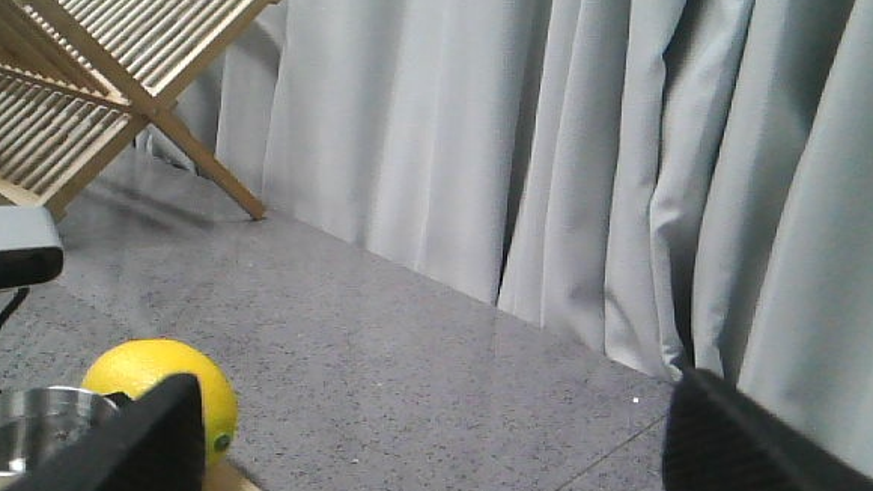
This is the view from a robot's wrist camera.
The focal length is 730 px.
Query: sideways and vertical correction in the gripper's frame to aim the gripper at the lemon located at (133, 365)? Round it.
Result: Move the gripper 15 cm left and 12 cm down.
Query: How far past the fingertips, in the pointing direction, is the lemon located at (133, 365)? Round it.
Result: Roughly 22 cm.
